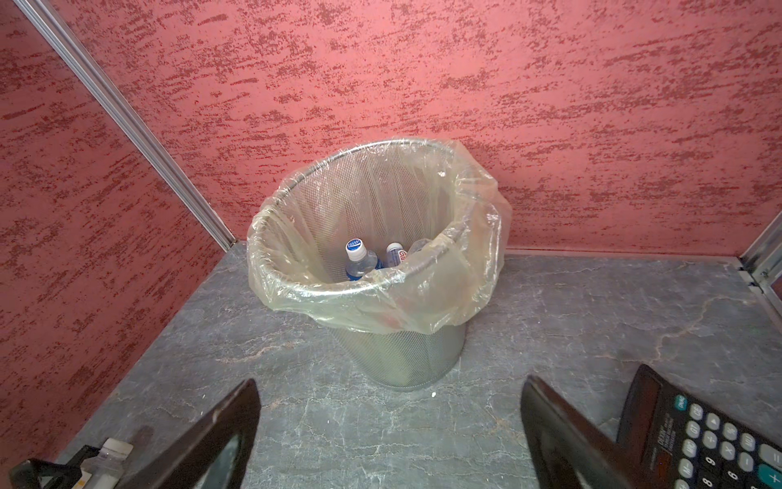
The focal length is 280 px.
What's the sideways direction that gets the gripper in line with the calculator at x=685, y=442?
right
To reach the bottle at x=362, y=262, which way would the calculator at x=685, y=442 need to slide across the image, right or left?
left
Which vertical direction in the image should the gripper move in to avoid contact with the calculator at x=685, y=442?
up
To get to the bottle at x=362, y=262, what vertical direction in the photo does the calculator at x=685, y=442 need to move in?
up
